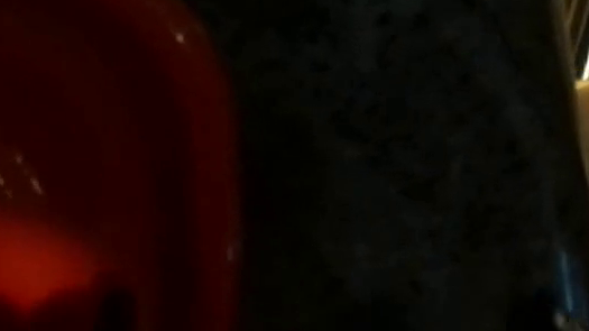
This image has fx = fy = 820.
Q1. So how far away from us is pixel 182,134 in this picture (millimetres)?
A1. Around 155 millimetres

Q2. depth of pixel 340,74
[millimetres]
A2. Around 166 millimetres

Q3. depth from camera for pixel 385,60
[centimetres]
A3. Around 16.7 centimetres

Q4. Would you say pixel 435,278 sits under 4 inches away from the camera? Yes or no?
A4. No

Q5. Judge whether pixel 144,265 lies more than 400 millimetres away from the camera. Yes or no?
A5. No

